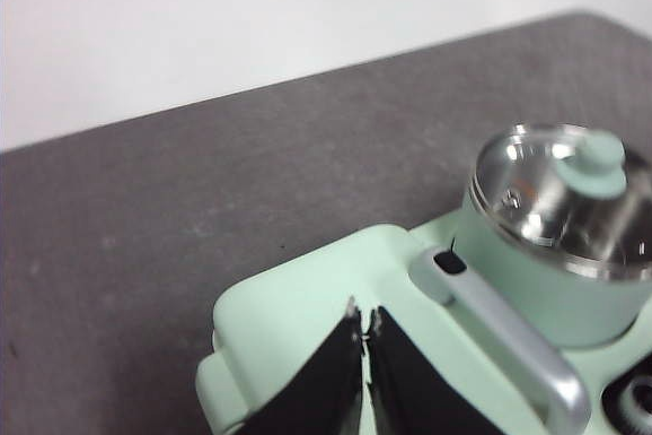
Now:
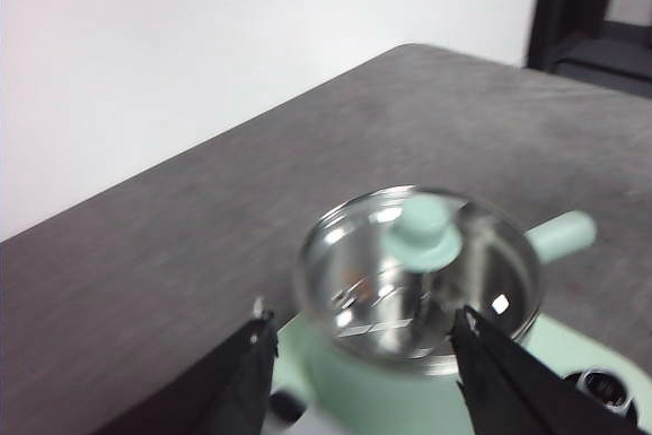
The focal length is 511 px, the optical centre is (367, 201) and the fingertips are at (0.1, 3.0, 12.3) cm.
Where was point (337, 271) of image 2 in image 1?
[503, 180]
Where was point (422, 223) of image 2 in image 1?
[599, 155]
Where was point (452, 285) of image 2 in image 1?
[596, 224]
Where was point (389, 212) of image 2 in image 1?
[559, 147]
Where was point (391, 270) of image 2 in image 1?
[551, 193]
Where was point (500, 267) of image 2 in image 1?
[647, 220]
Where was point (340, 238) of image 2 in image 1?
[511, 155]
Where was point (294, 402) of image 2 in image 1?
[458, 259]
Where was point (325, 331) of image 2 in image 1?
[492, 217]
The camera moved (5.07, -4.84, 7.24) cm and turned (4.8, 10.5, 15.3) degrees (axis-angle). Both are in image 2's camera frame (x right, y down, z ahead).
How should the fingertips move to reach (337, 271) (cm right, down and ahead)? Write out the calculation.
Match in image 1: (503, 180)
Lens distortion: small
Without the rotation = (503, 180) rotated by (-4.8, -10.5, -15.3) degrees = (403, 201)
Parallax in y = 201 - 271 = -70 px
Pixels from centre = 201 - 201 = 0 px
Depth = (focal length * move down - pixels from centre * move ahead) / parallax = (511 * (-4.84) - 0 * 7.24) / (-70) = (-2473.24 - 0) / (-70) = -2473.24 / (-70) = 35.3 cm
Right of the camera = (x - centre x) * depth / focal length = (337 - 367) * 35.3 / 511 = -2.1 cm
Down from the camera = (y - centre y) * depth / focal length = (271 - 201) * 35.3 / 511 = 4.8 cm
From the fingertips = (right, down, depth) - fingertips = (-2.1, 4.8, 35.3) - (0.1, 3.0, 12.3) = (-2.2, 1.8, 23.0) cm
Between the fingers? no
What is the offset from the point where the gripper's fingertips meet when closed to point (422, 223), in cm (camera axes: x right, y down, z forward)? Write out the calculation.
Match in image 1: (599, 155)
Lens distortion: small
Without the rotation = (599, 155) rotated by (-4.8, -10.5, -15.3) degrees = (480, 155)
Parallax in y = 155 - 223 = -68 px
Pixels from centre = 155 - 201 = -46 px
Depth = (focal length * move down - pixels from centre * move ahead) / parallax = (511 * (-4.84) - (-46) * 7.24) / (-68) = (-2473.24 - (-333.04)) / (-68) = -2140.2 / (-68) = 31.5 cm
Right of the camera = (x - centre x) * depth / focal length = (422 - 367) * 31.5 / 511 = 3.4 cm
Down from the camera = (y - centre y) * depth / focal length = (223 - 201) * 31.5 / 511 = 1.4 cm
From the fingertips = (right, down, depth) - fingertips = (3.4, 1.4, 31.5) - (0.1, 3.0, 12.3) = (3.3, -1.6, 19.2) cm
Between the fingers? no
